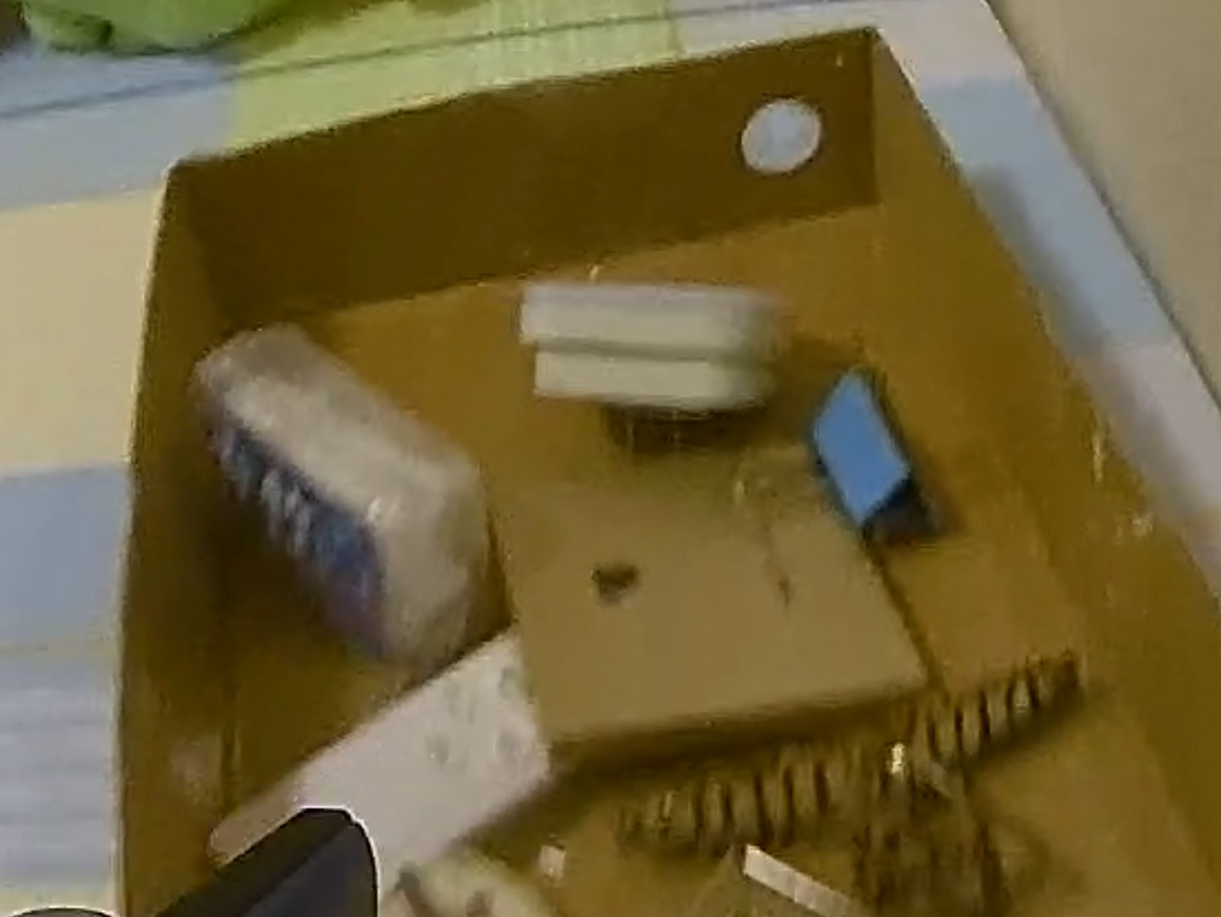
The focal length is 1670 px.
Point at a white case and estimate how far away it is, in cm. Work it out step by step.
Position in the image: (644, 340)
Endpoints: (526, 345), (779, 357)
Apparent span = √((779 − 526)² + (357 − 345)²) = 253 px
True span ≈ 6.3 cm
Distance from the camera = focal length × true span ÷ apparent span = 1670 × 6.3 ÷ 253 = 41.6 cm
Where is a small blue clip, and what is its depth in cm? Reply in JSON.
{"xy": [866, 458], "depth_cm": 40.6}
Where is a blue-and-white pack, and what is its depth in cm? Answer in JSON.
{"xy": [345, 485], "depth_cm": 35.9}
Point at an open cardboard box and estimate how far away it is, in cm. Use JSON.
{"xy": [1084, 436], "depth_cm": 36.8}
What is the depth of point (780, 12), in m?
0.622
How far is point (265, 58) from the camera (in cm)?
61.3
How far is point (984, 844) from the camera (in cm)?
34.3
